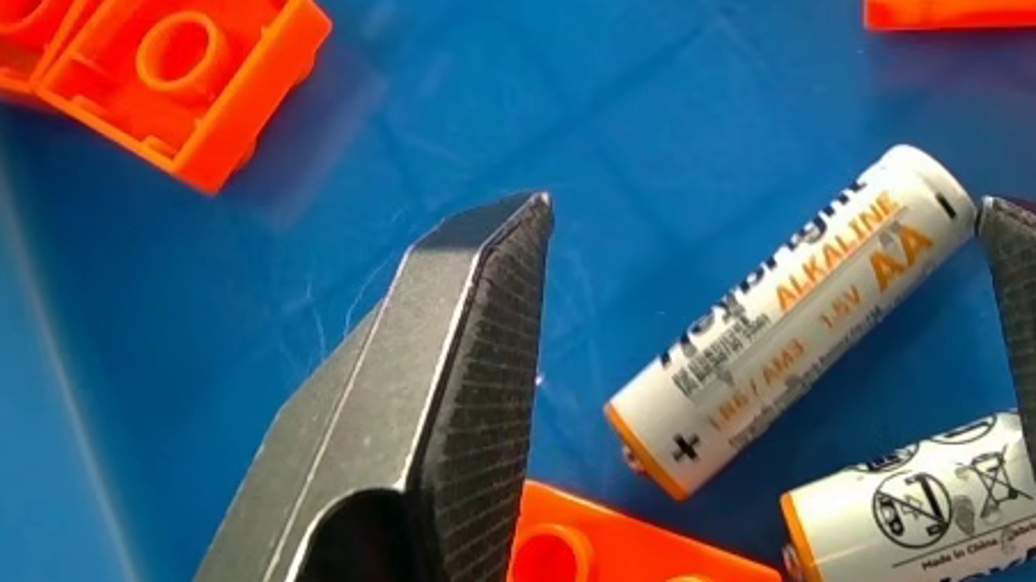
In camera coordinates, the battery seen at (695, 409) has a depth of four inches.
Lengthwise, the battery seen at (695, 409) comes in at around two inches.
